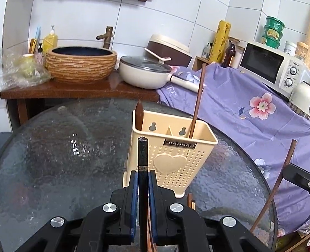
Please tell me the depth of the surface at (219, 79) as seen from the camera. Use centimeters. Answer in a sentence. The surface at (219, 79) is at a depth of 105.6 centimetres.
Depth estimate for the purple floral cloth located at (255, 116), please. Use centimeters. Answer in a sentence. The z-distance from the camera to the purple floral cloth located at (255, 116) is 80.3 centimetres.
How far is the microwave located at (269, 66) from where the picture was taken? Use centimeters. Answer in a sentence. The microwave located at (269, 66) sits 82.4 centimetres from the camera.
